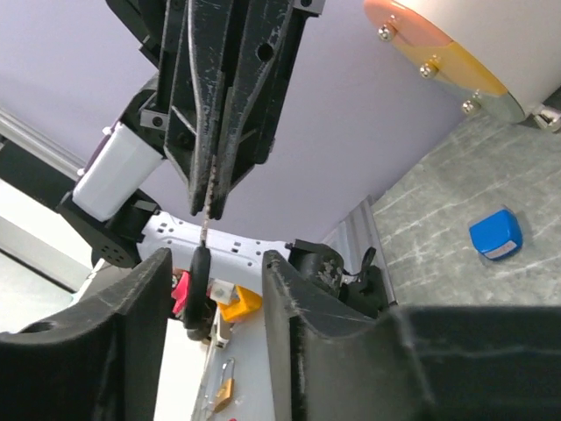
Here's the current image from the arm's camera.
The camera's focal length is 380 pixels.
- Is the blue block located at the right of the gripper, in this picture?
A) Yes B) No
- A) Yes
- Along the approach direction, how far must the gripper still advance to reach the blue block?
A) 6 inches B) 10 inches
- A) 6 inches
